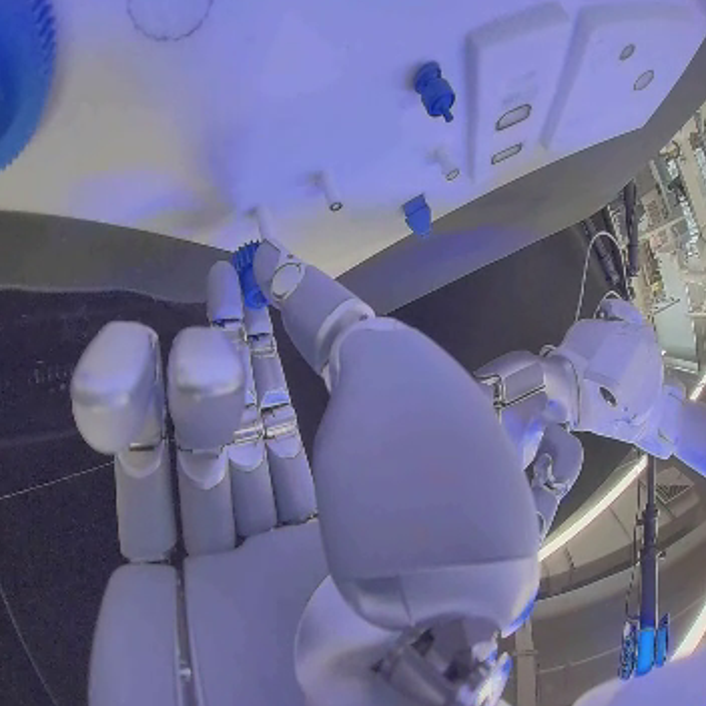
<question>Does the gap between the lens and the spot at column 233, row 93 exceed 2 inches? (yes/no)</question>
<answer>yes</answer>
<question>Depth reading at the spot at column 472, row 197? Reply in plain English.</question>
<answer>I'd say 9.2 inches.</answer>
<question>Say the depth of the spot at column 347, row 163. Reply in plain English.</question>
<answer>5.4 inches from the camera.</answer>
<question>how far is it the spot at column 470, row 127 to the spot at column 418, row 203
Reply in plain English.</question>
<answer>Approximately 2.8 inches.</answer>
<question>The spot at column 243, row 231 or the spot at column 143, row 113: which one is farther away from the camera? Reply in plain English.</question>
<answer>Probably the spot at column 243, row 231.</answer>
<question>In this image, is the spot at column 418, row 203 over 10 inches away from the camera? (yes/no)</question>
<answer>no</answer>
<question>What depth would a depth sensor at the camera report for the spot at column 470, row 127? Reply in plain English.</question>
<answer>Depth: 5.2 inches.</answer>
